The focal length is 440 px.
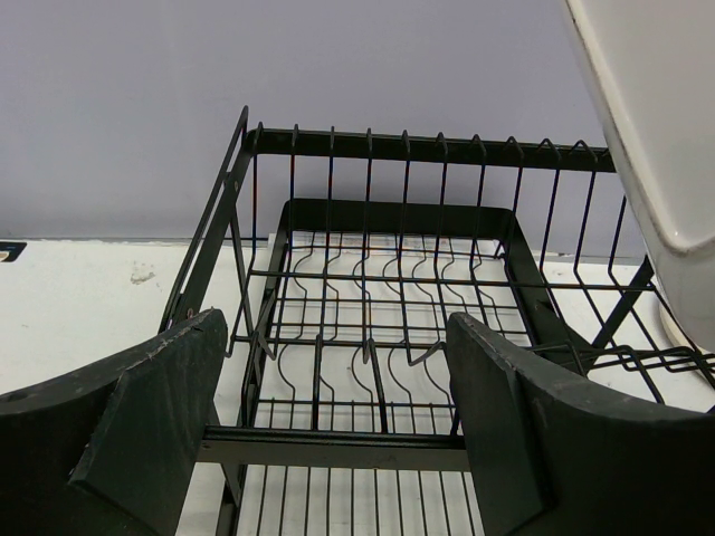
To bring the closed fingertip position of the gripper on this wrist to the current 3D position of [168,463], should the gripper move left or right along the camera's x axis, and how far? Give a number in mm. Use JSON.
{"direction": "left", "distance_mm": 39}

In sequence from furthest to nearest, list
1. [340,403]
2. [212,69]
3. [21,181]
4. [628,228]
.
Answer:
1. [628,228]
2. [21,181]
3. [212,69]
4. [340,403]

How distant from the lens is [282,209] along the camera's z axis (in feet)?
1.826

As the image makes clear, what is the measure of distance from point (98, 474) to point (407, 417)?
35.0 cm

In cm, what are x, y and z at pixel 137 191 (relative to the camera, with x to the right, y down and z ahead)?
(-25.4, -9.7, 52.5)

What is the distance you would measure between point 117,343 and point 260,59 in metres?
0.316

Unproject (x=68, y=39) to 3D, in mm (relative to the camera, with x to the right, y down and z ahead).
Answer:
(-261, -217, 404)

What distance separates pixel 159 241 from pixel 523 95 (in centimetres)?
45.7

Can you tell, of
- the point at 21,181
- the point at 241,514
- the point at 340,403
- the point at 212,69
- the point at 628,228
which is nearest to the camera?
the point at 241,514

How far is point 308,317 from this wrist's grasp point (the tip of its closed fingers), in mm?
323

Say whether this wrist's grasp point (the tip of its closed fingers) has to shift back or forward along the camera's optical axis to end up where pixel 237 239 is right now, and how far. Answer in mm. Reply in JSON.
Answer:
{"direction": "forward", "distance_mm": 126}

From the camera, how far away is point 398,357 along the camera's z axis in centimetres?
44.3

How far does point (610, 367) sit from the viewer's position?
17.90 inches

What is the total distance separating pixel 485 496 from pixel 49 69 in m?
0.517

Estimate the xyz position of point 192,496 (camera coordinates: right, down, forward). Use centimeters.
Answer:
(-12.4, 17.8, 34.4)

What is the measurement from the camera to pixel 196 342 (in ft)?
0.408

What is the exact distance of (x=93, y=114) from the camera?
0.456 meters

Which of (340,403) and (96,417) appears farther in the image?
(340,403)

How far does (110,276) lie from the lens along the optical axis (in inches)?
19.66

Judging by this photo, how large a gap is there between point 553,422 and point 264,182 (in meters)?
0.495

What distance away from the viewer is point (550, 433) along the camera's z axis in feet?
0.235

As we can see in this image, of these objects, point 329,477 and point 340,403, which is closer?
point 329,477

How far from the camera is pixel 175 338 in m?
0.113

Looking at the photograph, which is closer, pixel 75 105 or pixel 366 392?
pixel 366 392

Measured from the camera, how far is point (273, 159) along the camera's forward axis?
50.7 centimetres

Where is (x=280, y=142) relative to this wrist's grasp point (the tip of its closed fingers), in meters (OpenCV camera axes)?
(-0.039, -0.101, 0.134)

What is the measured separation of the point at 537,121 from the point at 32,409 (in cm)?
51.9
